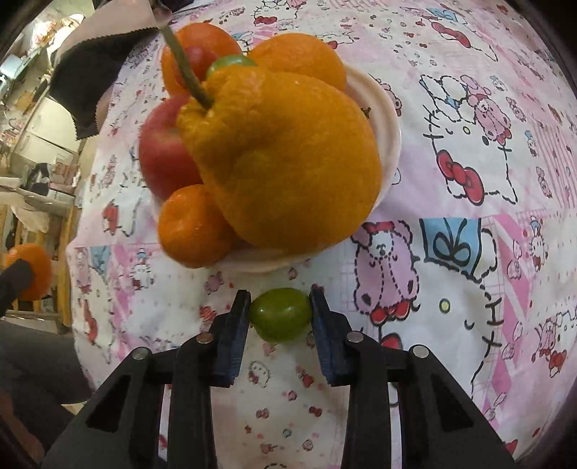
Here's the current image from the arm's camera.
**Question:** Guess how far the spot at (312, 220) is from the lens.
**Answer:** 7.7 cm

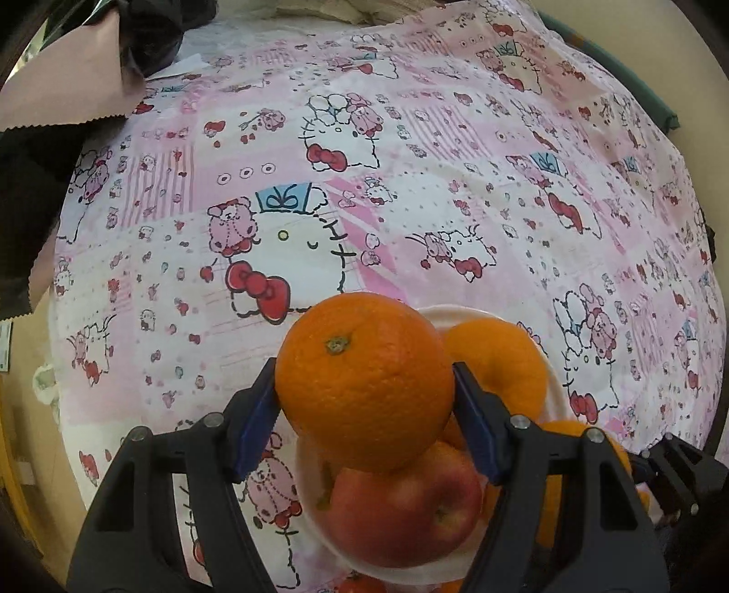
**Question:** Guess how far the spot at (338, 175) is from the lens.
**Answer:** 24.8 cm

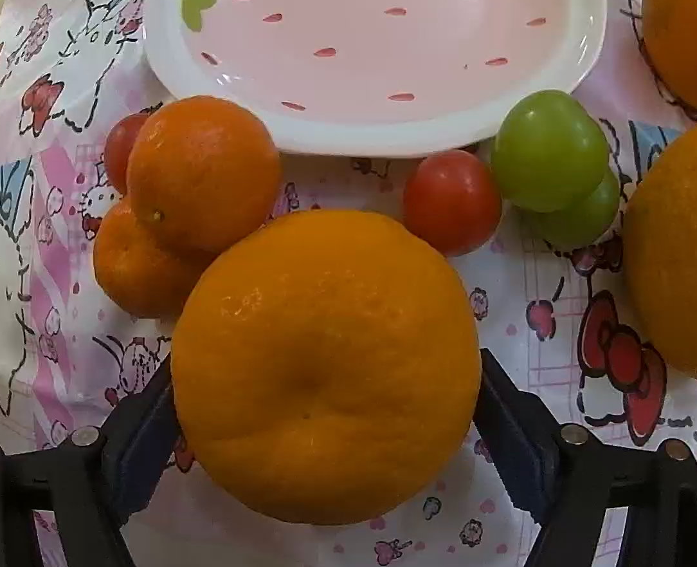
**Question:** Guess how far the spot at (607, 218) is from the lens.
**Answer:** 10.5 cm

